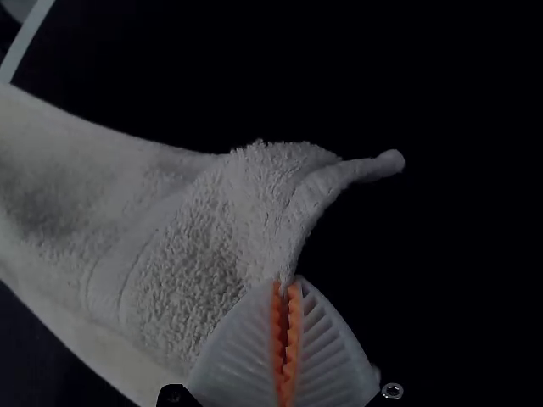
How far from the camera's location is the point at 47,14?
0.641m

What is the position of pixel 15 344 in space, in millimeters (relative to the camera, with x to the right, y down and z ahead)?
(-252, 128, 366)

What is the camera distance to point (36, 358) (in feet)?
1.116

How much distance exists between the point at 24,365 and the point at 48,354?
52 millimetres

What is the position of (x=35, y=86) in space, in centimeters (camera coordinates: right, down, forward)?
(-32.6, -16.9, 52.8)

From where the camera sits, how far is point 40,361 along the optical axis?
13.20 inches

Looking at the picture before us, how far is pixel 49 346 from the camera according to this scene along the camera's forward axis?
33.2 centimetres

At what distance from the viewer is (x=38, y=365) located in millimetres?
335

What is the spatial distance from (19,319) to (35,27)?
0.589 meters

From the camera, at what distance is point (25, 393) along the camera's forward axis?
338mm

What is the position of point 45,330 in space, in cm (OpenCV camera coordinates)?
(-19.8, 10.0, 34.1)

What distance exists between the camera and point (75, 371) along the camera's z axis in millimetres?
304

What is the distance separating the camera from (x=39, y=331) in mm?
346

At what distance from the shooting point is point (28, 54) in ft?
2.000
